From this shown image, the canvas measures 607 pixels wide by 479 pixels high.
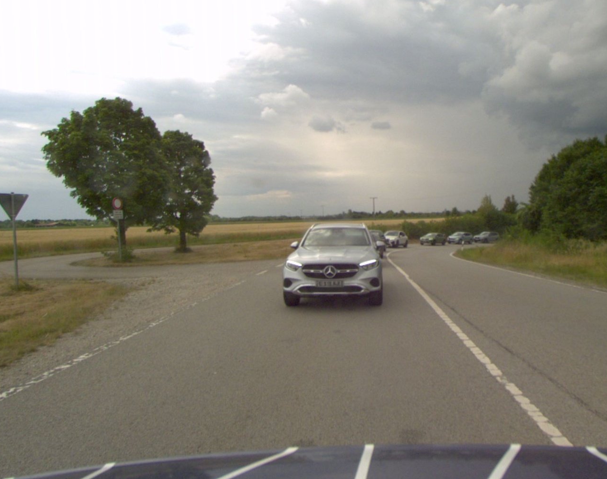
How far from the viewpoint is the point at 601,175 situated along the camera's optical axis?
22771 mm

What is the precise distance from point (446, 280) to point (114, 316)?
8.84 m

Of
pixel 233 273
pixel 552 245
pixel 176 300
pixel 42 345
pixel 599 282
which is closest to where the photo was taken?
pixel 42 345

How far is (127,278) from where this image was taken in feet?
54.8

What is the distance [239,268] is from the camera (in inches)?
735

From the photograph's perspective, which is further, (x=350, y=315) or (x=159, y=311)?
(x=159, y=311)

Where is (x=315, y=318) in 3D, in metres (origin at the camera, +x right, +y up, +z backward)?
(0.29, -1.43, -8.00)

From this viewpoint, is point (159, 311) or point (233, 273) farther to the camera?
point (233, 273)

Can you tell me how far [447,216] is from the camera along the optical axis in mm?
67310

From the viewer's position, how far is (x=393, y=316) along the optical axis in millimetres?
7807

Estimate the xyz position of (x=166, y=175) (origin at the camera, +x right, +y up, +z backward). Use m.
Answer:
(-6.83, 3.35, -23.96)

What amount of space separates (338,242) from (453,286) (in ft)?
11.3

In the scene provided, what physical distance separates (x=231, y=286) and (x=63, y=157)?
13.3 metres

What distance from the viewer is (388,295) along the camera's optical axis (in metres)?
10.2

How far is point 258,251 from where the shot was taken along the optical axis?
29.0m

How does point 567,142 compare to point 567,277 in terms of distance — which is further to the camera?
point 567,142

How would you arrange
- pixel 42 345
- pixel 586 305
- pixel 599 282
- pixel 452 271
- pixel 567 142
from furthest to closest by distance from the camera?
pixel 567 142 > pixel 452 271 > pixel 599 282 > pixel 586 305 > pixel 42 345

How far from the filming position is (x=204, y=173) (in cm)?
2996

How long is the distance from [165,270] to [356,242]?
38.4 ft

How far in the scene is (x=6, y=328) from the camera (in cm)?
894

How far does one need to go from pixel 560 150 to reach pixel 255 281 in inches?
1237

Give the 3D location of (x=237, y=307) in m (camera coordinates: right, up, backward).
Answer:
(-1.26, -1.41, -9.35)

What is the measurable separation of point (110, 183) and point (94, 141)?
6.62 ft
